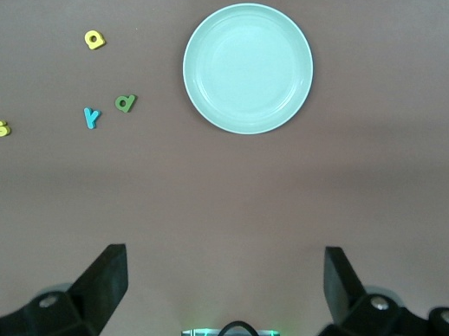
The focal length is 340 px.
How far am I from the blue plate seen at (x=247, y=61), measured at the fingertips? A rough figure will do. around 40cm
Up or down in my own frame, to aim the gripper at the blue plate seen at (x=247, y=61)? up
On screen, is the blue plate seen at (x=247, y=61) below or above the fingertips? above
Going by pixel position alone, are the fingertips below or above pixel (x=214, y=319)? above
